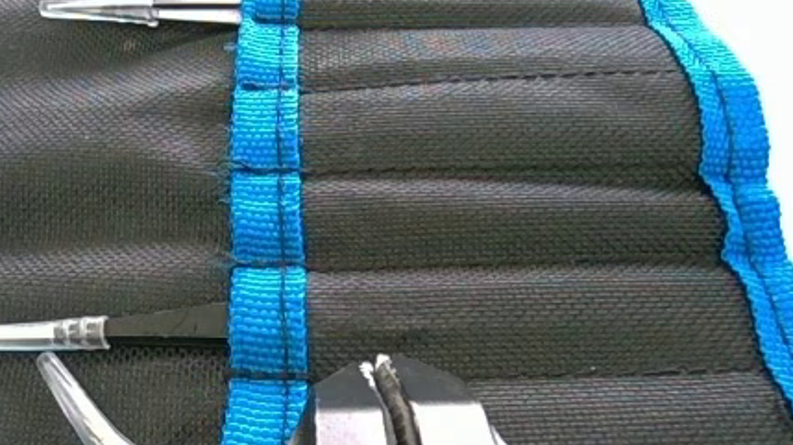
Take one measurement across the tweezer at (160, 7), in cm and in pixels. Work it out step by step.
True span ~ 4.1 cm
Opposite edges: (39, 10), (239, 6)
Apparent span = sqrt((239 - 39)**2 + (10 - 6)**2) = 200 px
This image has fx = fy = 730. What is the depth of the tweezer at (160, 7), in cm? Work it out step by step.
Depth = focal length * true span / apparent span = 730 * 4.1 / 200 = 15.0 cm
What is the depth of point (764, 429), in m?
0.096
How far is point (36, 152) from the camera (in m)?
0.125
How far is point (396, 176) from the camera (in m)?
0.119
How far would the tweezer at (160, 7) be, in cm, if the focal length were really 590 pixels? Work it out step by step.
Depth = focal length * true span / apparent span = 590 * 4.1 / 200 = 12.1 cm
